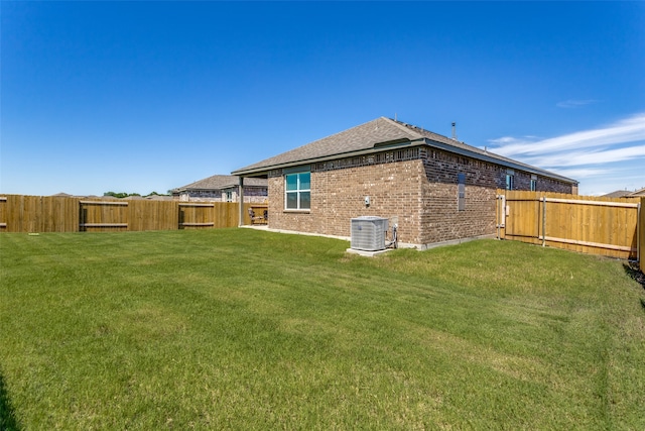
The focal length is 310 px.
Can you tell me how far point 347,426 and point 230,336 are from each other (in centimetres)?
189

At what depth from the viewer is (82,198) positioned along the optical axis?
16.9 metres

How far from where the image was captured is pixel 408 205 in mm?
10336

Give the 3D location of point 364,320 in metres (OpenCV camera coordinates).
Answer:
(0.57, 1.42, 4.17)

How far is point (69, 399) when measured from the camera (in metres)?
2.33

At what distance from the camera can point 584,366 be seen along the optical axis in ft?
10.2

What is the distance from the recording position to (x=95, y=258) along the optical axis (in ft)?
27.0

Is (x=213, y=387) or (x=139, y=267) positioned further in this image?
(x=139, y=267)

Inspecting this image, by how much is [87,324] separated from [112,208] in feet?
53.2

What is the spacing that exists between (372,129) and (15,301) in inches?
494

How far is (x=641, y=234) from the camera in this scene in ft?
26.6

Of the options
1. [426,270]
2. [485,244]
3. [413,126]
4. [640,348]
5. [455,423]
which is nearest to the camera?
[455,423]

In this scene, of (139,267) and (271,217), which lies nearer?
(139,267)

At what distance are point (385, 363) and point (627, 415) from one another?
1.85 metres

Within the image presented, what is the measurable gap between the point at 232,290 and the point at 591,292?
23.2 ft

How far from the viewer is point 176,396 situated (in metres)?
2.40

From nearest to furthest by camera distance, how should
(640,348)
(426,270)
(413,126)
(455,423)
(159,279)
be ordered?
1. (455,423)
2. (640,348)
3. (159,279)
4. (426,270)
5. (413,126)

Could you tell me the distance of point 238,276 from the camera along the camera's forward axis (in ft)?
21.9

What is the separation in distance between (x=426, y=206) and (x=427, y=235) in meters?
0.98

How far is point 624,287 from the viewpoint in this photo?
21.7ft

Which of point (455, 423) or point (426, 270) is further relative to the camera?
point (426, 270)

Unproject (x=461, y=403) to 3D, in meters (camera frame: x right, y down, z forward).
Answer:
(1.09, 1.48, 2.42)

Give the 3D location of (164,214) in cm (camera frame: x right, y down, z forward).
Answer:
(-947, -6, 1842)
